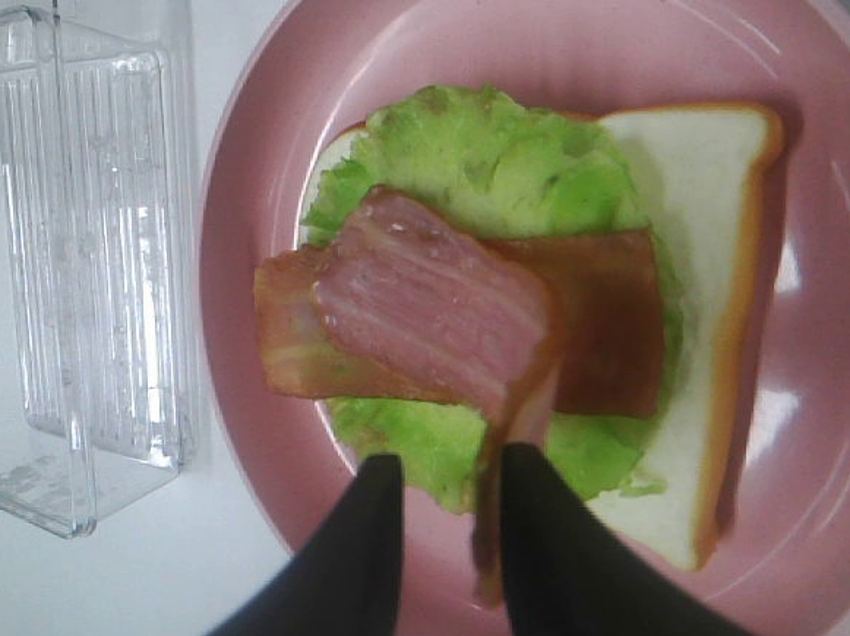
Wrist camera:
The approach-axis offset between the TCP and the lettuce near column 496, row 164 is 9 cm.
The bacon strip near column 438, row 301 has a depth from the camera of 19 cm.
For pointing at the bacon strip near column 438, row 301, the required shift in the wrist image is up.
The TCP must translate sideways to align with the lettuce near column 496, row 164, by 1 cm to the right.
